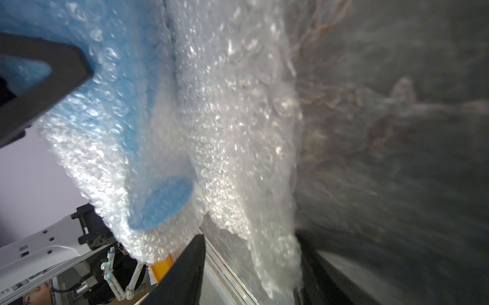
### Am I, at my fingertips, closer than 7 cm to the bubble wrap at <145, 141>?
no

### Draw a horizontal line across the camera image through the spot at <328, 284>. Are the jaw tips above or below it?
above

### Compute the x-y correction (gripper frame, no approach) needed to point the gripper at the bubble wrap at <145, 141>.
left 7.0 cm, then up 4.0 cm

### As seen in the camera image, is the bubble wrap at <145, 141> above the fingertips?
yes

